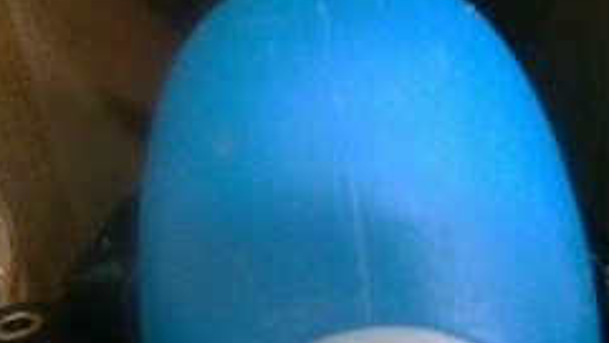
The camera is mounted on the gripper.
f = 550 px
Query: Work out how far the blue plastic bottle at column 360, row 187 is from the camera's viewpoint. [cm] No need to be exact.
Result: About 7 cm from the camera.
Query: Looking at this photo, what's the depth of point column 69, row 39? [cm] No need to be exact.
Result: Around 10 cm.
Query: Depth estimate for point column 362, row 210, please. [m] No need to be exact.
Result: 0.07 m or so.
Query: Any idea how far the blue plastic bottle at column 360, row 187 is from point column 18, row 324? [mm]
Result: Estimated: 48 mm.
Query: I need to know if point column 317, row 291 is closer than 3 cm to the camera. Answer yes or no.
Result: no
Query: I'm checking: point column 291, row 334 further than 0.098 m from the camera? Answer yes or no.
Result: no
